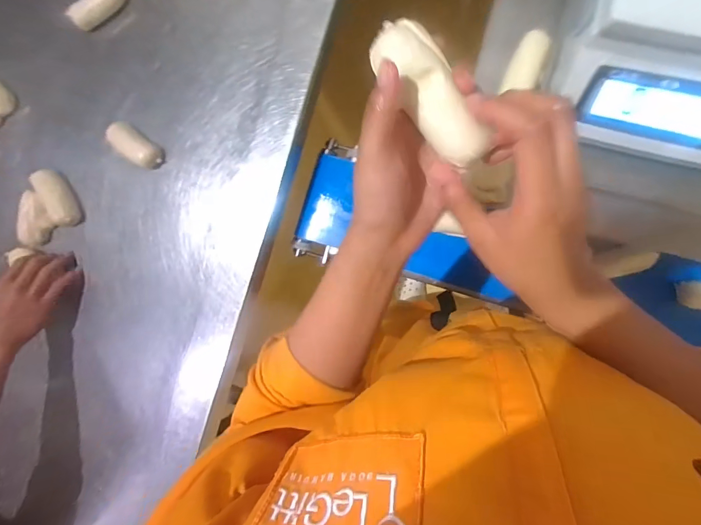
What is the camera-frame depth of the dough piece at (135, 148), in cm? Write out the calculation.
Opposite edges: (107, 127), (161, 166)
Actual size parallel to the image plane ≈ 10.5 cm
Size in pixels = √((161 − 107)² + (166 − 127)²) = 67 px
Focal length ≈ 380 px
Distance from the camera = focal length × actual size ÷ size in pixels = 380 × 10.5 ÷ 67 = 59.6 cm
